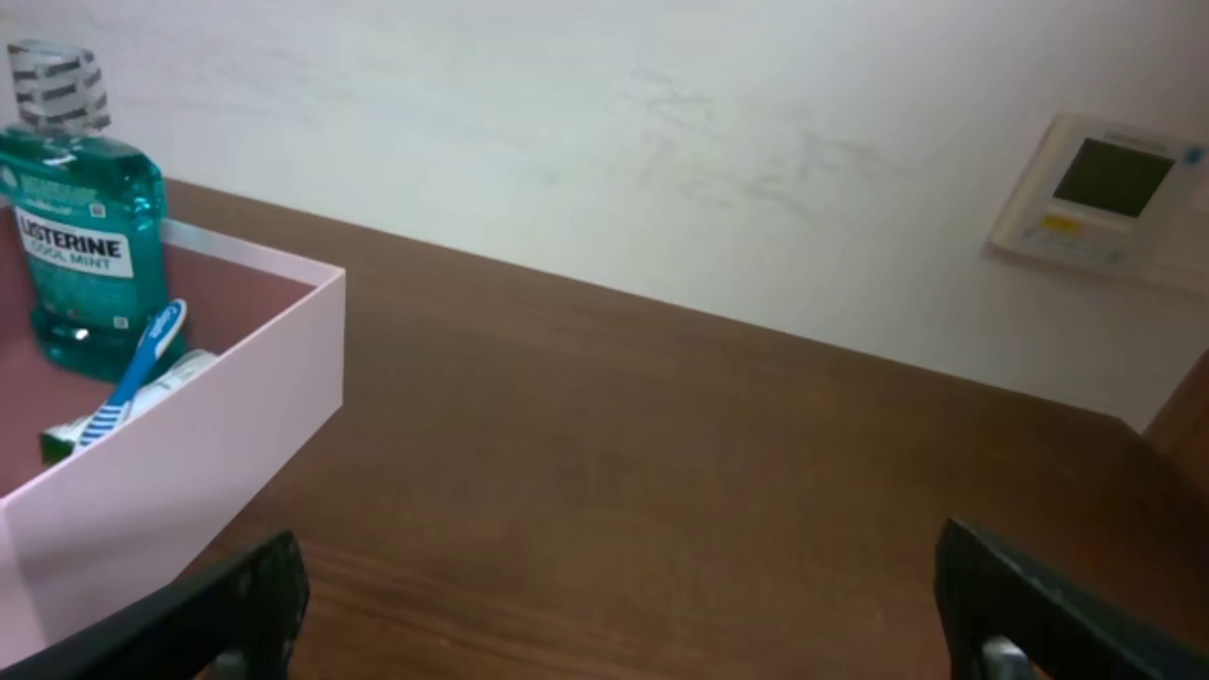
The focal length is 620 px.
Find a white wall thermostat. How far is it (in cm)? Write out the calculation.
Pixel: (1106, 187)
Endpoints: (1022, 176), (1174, 214)
Size in pixels = √((1174 - 1022)² + (214 - 176)²) = 157 px
Physical size ≈ 13.8 cm
Depth = focal length × physical size / size in pixels = 620 × 13.8 / 157 = 54.5 cm
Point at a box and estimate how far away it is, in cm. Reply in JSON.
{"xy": [116, 516], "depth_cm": 21.8}
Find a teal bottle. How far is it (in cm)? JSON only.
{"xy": [82, 182], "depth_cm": 29.2}
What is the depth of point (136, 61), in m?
0.572
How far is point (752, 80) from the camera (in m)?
0.529
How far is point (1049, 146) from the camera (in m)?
0.520
